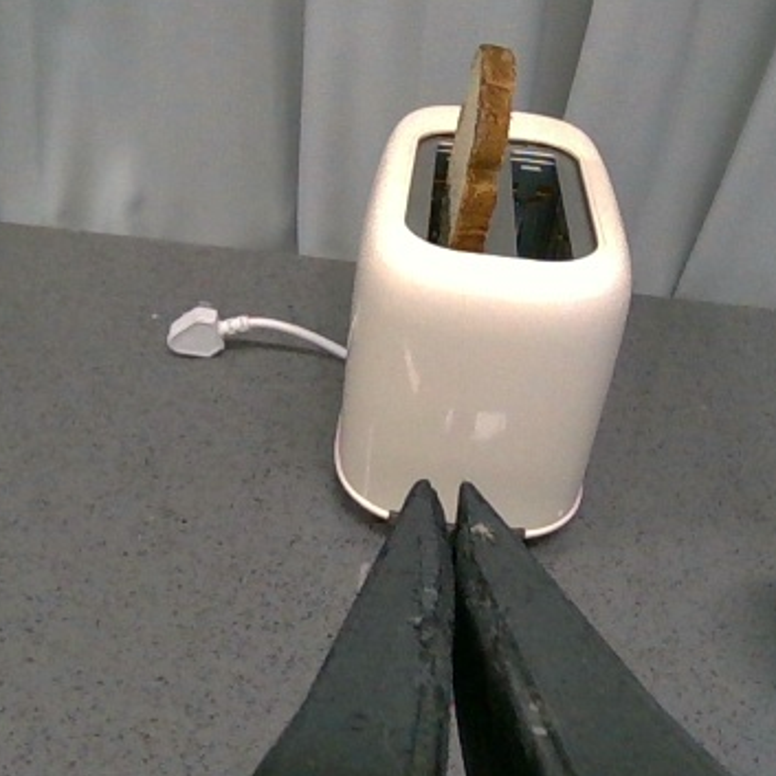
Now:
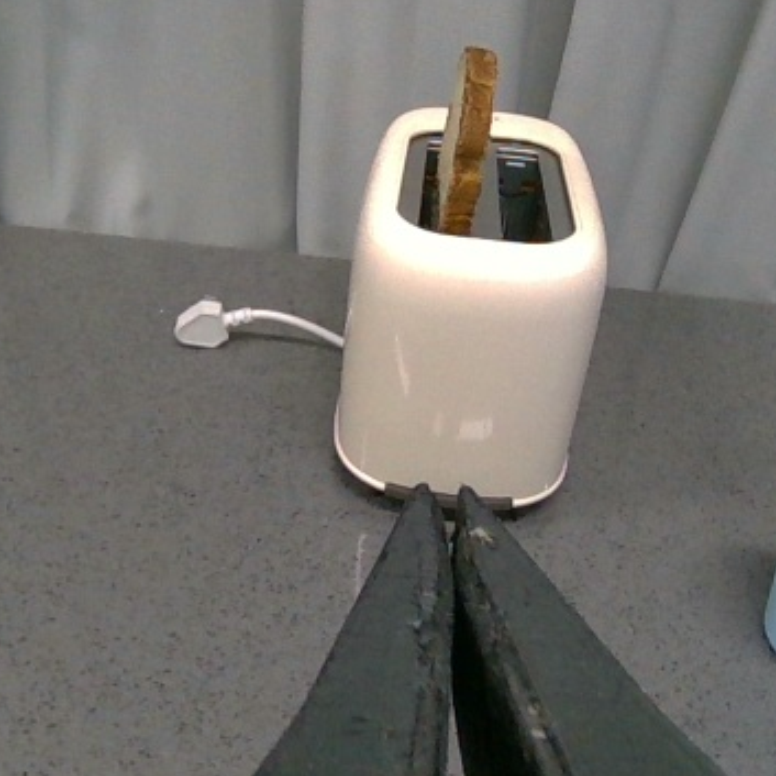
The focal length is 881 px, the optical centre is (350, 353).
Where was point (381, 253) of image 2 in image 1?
[388, 269]
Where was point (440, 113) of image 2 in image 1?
[451, 112]
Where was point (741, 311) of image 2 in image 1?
[762, 319]
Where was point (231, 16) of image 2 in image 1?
[229, 5]
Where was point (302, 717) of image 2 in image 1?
on the gripper
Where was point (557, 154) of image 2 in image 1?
[575, 159]
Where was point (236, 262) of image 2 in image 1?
[233, 264]
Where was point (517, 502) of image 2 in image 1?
[530, 532]
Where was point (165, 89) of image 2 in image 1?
[160, 81]
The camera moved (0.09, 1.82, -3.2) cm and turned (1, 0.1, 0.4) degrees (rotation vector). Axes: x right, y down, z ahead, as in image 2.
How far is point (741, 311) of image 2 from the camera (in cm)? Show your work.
In image 1: (762, 319)
Lens distortion: small
Without the rotation = (762, 319) rotated by (-1, -0.1, -0.4) degrees = (760, 332)
Shift in y = 332 - 311 = 21 px
Pixels from centre = 332 - 353 = -21 px
Depth = (focal length * move down - pixels from centre * move ahead) / shift = (881 * 1.82 - (-21) * (-3.2)) / 21 = (1603.42 - 67.2) / 21 = 1536.22 / 21 = 73.2 cm
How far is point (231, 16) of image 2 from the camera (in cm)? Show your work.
In image 1: (229, 5)
Lens distortion: small
Without the rotation = (229, 5) rotated by (-1, -0.1, -0.4) degrees = (226, 23)
Shift in y = 23 - 16 = 7 px, too small to triangulate
Depth ~ 66.0 cm
